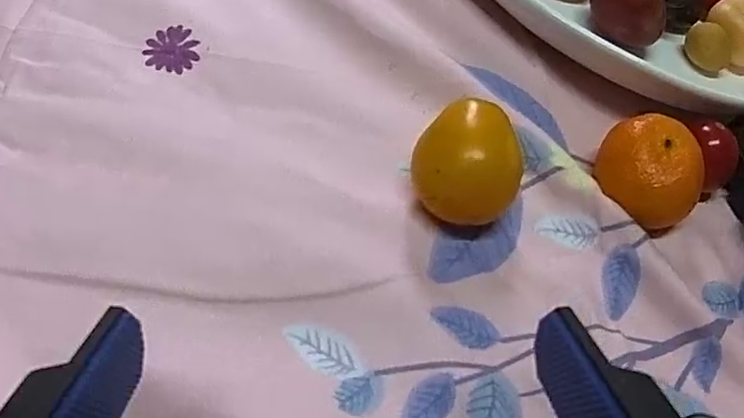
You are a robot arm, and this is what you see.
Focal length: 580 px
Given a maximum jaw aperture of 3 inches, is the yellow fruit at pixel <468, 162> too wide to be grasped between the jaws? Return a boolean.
false
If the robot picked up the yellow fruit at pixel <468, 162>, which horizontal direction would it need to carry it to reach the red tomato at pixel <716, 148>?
right
